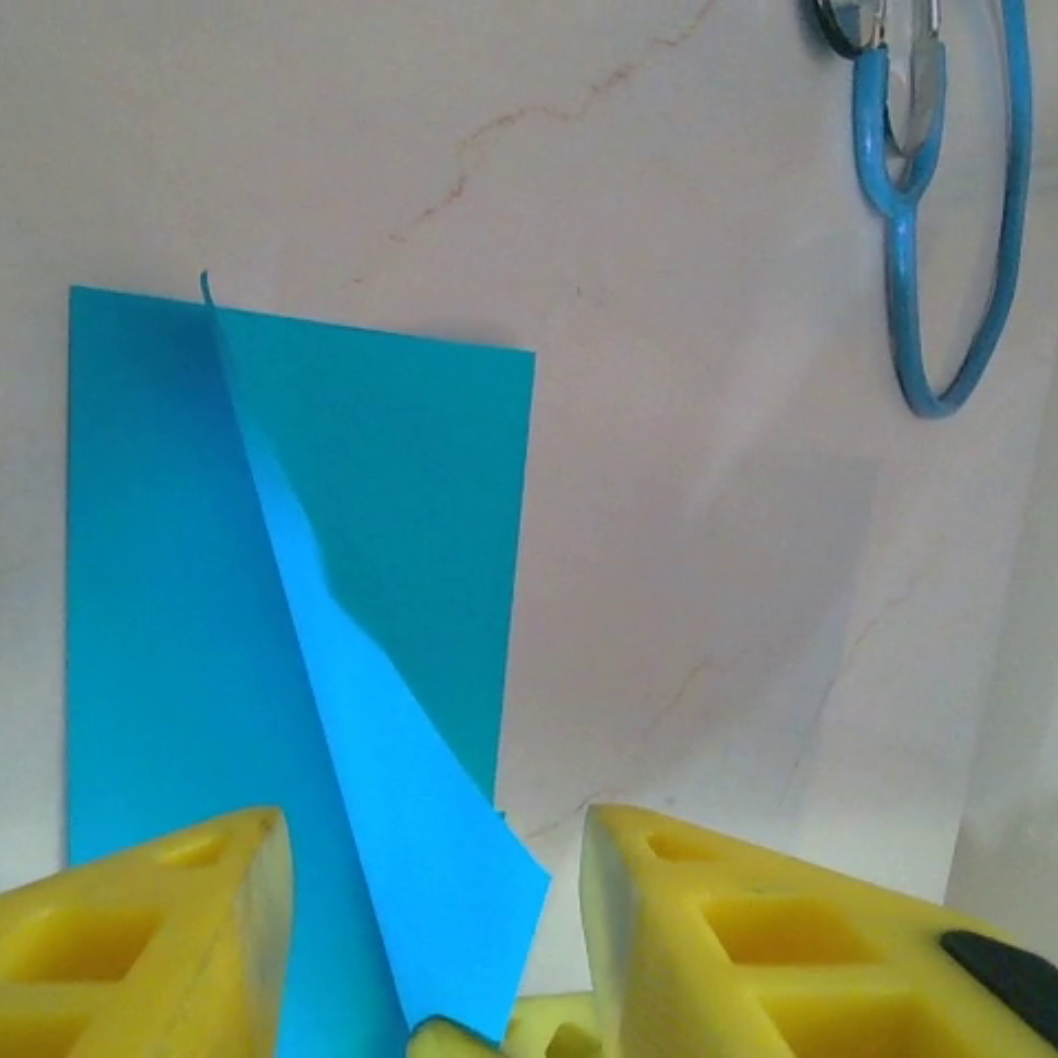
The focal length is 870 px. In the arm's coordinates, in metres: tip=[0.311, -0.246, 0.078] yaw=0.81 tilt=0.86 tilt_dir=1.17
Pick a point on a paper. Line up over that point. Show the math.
Paper: at (217, 682)
Going straight down, the gripper lands at: (144, 706)
Gap right in the picture ≈ 0.013 m
Gap up in the picture ≈ 0.001 m
Picture right, in the arm's axes = (cos(yaw), sin(yaw)) = (cos(0.81), sin(0.81)) = (0.689, 0.724)
Picture up, in the arm's axes = (-sin(yaw), cos(yaw)) = (-0.724, 0.689)
Move = gap right × picture right + gap up × picture up = 0.013 × (0.689, 0.724) + 0.001 × (-0.724, 0.689) = (0.008, 0.010) m
Target = tip + move = (0.311, -0.246) + (0.008, 0.010) = (0.319, -0.236) m
Length of the move = √(0.008² + 0.010²) = 0.013 m
Already lined up (within 0.02 m)? 0.013 < 0.02, so yes
